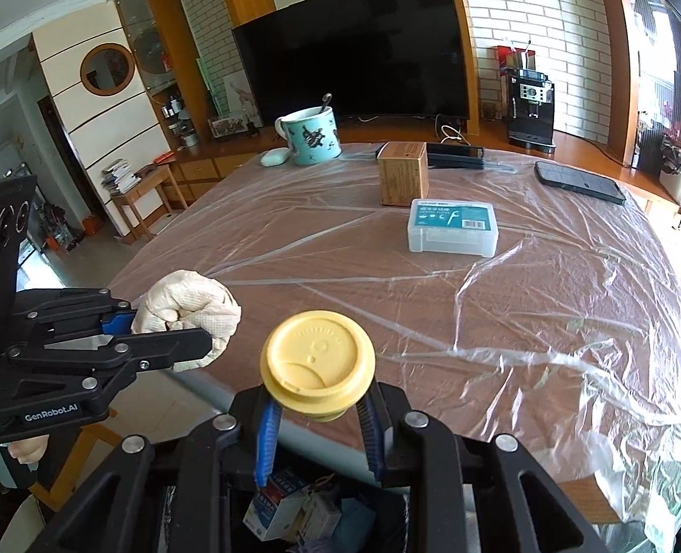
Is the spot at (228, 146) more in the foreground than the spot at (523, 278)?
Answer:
no
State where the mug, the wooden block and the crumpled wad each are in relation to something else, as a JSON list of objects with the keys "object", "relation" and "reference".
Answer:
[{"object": "mug", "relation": "on", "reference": "covered table"}, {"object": "wooden block", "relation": "on", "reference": "covered table"}, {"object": "crumpled wad", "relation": "in", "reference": "left gripper"}]
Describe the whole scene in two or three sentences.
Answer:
Two black grippers reach over a table covered with a brown cloth and clear plastic sheeting, one holding a crumpled beige wad and the other an item with a round yellow lid. On the table are a teal-patterned mug, a wooden block, a clear plastic case with a teal label and a dark phone-like object. Behind it are a large dark television screen, a black coffee machine and a white brick wall.
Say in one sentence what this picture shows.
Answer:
Two black grippers hold a crumpled beige wad and a yellow-lidded item at a plastic-covered table in a living room.
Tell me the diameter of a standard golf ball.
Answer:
A standard golf ball is about 43 millimetres across.
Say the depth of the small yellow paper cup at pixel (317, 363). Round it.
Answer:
9 centimetres
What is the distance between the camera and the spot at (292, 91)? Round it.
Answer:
149 centimetres
